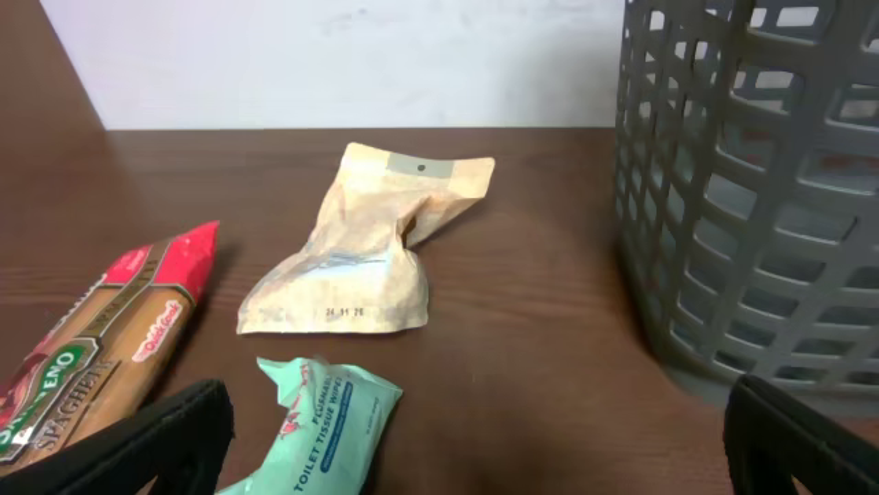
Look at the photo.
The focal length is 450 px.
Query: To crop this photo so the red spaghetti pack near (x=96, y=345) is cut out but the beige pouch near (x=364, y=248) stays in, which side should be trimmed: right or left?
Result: left
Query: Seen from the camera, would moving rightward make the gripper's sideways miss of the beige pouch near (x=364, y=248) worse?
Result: yes
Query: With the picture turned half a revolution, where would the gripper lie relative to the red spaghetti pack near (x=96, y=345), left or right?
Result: left
